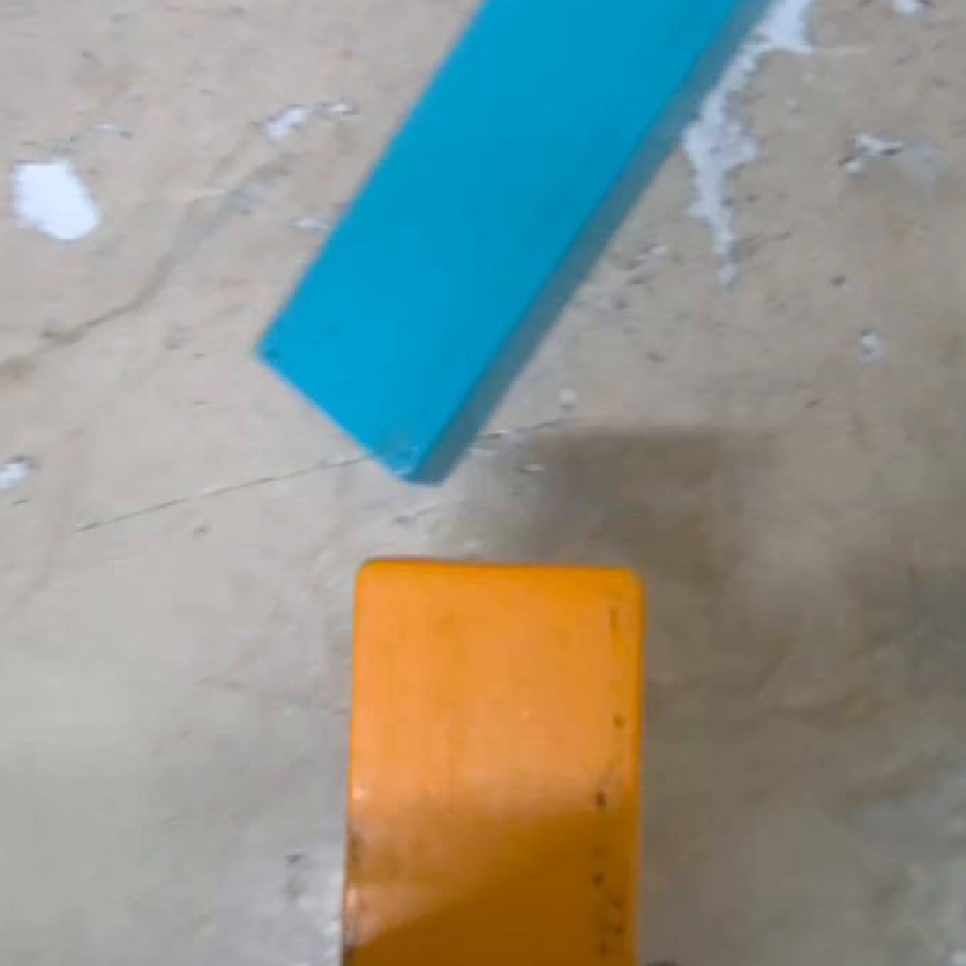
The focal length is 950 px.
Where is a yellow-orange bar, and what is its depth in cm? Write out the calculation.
Position in the image: (501, 658)
Edge pixels: (346, 945), (634, 954)
Size in pixels = sqrt((634 - 346)**2 + (954 - 945)**2) = 288 px
Actual size ~ 2.7 cm
Depth = focal length * actual size / size in pixels = 950 * 2.7 / 288 = 8.9 cm
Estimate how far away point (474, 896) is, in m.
0.088
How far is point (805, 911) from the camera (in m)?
0.123
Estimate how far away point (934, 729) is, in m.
0.121
